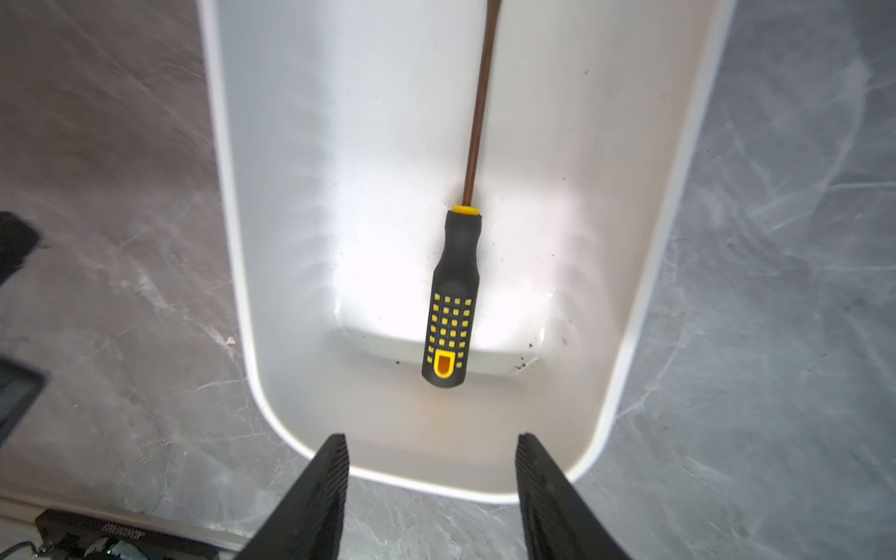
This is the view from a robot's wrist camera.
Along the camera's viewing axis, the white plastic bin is seventeen centimetres out.
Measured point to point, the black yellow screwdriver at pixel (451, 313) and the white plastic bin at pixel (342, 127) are eleven centimetres apart.
